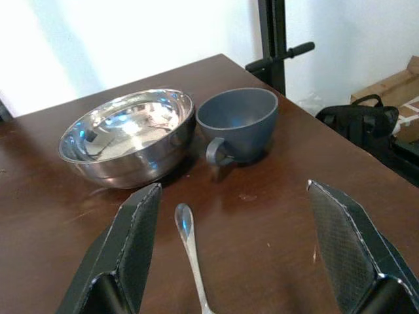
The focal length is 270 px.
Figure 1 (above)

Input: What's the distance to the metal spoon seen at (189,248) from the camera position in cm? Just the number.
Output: 23.5
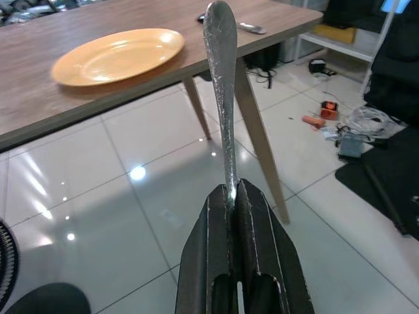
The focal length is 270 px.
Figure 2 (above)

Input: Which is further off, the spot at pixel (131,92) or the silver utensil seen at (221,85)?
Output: spot at pixel (131,92)
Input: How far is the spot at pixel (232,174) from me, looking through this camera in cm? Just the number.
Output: 10.5
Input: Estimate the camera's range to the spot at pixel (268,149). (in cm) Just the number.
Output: 69.0
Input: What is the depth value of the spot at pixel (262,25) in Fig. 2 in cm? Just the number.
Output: 46.4
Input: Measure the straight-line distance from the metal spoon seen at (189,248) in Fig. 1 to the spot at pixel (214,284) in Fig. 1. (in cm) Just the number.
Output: 4.0
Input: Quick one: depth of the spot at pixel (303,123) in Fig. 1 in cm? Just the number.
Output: 35.6
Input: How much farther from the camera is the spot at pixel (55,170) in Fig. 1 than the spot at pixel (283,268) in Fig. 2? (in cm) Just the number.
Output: 33.5
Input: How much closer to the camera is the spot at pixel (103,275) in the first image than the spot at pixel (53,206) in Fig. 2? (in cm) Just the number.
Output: 103.7
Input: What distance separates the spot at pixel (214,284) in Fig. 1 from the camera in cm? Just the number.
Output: 20.7
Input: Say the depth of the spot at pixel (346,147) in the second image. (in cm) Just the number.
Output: 107.3
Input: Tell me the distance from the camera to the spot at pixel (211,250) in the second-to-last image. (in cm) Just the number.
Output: 23.2
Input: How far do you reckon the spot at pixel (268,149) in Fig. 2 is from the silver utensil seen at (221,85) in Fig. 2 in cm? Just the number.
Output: 59.5
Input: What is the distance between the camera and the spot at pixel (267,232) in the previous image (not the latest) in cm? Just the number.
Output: 23.4
